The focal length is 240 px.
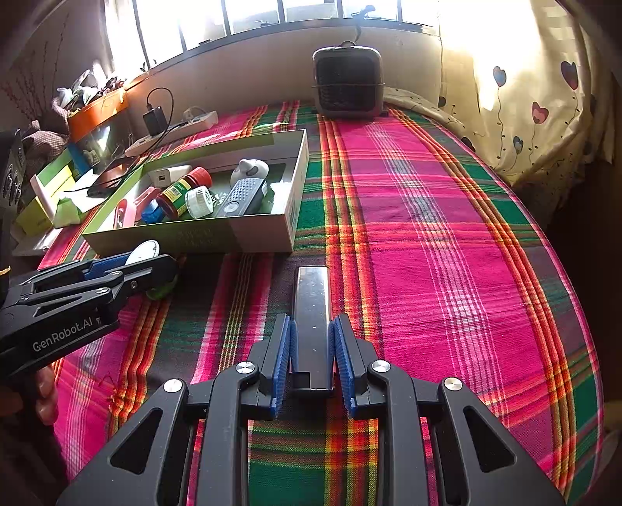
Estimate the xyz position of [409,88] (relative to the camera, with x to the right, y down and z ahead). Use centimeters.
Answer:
(24.6, -42.2, 43.6)

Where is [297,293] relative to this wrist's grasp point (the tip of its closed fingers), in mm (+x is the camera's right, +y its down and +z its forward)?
(-8, -19, 1)

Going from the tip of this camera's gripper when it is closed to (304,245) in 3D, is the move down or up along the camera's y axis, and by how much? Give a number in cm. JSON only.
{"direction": "up", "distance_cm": 4.7}

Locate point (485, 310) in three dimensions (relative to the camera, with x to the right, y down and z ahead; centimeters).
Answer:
(11.2, 3.1, 12.0)

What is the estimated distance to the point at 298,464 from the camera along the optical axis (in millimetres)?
83

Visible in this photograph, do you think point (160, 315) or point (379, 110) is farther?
point (379, 110)

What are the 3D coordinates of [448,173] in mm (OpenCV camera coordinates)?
(155, -98, 222)

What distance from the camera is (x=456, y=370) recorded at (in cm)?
10.2

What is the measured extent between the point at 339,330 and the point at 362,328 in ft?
0.098

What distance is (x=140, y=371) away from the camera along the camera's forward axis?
0.117 metres

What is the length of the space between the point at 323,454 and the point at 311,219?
0.162m

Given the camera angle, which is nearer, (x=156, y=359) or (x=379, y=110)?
(x=156, y=359)

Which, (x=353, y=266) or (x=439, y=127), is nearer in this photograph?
(x=353, y=266)

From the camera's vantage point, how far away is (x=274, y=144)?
0.246 metres

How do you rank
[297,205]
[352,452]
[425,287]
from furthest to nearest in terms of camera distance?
1. [297,205]
2. [425,287]
3. [352,452]

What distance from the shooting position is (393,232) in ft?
0.560

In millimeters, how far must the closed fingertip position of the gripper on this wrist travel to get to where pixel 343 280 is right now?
38

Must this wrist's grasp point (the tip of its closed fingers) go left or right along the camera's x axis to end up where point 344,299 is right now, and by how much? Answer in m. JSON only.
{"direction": "right", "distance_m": 0.020}

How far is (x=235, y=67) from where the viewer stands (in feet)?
1.431

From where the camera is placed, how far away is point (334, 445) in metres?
0.089

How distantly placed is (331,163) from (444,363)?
22.0 centimetres

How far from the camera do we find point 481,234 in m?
0.160

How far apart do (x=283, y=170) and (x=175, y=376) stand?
21.6cm

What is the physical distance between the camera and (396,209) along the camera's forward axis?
18.7 cm

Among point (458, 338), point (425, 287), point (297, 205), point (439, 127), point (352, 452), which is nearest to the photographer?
point (352, 452)

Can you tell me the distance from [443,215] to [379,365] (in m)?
0.154

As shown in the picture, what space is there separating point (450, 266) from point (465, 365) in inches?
2.74
